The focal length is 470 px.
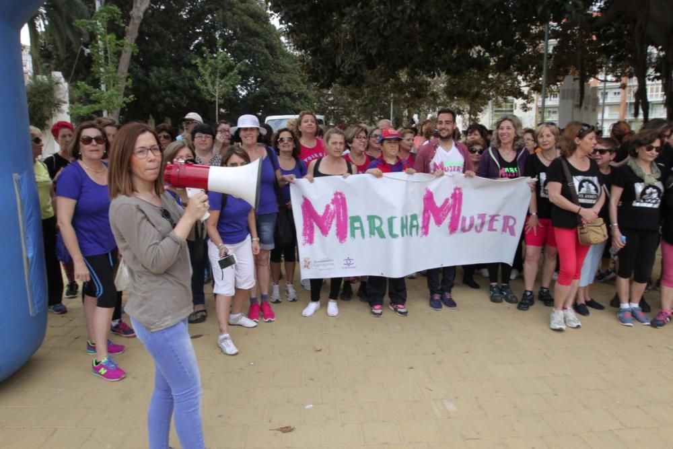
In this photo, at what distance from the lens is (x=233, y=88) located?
24797 mm

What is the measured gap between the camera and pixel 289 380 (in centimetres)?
356

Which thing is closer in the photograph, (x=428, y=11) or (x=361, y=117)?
(x=428, y=11)

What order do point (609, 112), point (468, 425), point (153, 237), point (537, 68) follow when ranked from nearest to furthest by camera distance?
point (153, 237), point (468, 425), point (537, 68), point (609, 112)

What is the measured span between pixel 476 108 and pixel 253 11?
563 inches

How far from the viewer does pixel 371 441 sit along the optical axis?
2795 millimetres

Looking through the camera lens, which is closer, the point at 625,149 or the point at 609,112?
the point at 625,149

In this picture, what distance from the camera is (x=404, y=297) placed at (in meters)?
4.92

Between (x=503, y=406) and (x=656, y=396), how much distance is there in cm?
115

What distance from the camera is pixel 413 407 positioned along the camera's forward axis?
3.16 meters

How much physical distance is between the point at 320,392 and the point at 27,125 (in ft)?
9.58

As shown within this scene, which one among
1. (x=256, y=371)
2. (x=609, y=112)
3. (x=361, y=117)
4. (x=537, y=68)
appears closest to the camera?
(x=256, y=371)

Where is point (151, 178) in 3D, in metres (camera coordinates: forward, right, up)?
(2.21, -0.87, 0.22)

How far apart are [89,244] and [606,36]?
42.9ft

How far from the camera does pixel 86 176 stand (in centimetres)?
357

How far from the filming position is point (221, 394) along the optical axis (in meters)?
3.34

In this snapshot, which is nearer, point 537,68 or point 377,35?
point 377,35

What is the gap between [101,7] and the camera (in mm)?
13633

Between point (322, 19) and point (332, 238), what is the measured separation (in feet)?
16.1

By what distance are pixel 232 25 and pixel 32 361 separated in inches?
1012

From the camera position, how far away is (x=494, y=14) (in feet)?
24.1

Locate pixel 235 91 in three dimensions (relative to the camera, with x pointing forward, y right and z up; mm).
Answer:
(27656, -5900, 7814)

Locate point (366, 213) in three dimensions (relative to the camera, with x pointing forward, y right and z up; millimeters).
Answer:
(4887, 310, 119)
